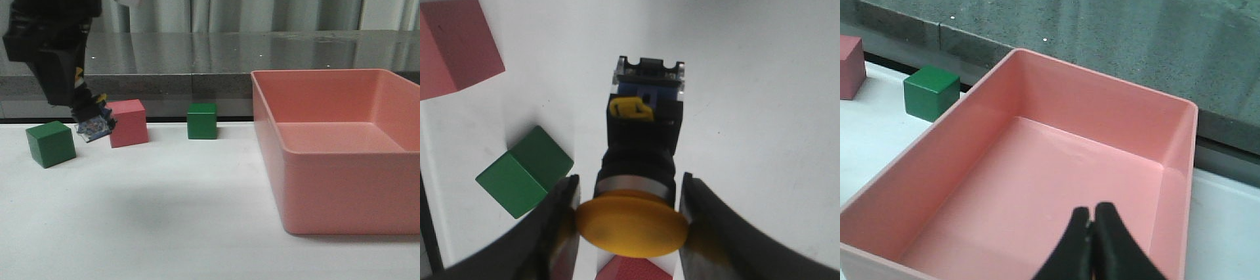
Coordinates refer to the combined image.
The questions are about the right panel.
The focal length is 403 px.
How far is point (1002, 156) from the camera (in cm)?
48.8
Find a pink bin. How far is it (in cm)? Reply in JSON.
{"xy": [1036, 185], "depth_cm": 46.3}
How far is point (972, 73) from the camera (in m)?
0.561
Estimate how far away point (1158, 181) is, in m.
0.512
